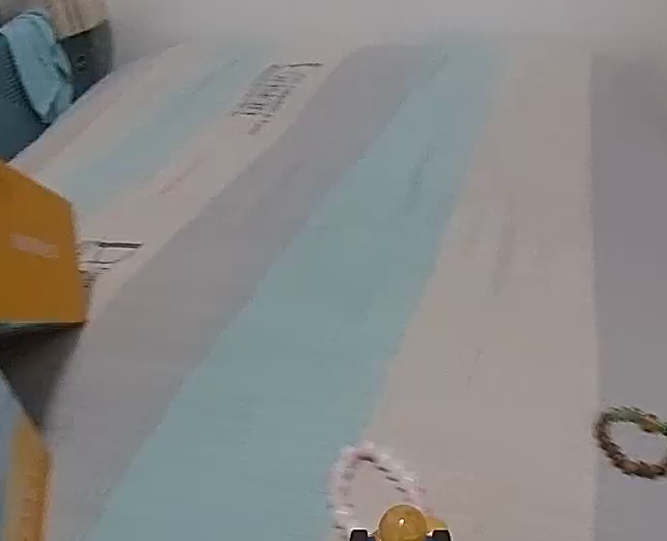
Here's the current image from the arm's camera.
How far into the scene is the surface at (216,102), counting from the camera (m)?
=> Close to 1.036 meters.
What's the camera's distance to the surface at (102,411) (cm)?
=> 43.2 centimeters from the camera.
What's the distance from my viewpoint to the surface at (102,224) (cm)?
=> 74.0 centimeters.
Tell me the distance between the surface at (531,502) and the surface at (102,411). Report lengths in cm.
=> roughly 31.7 centimeters
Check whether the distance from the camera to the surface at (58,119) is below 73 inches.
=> Yes
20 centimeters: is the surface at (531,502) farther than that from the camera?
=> Yes
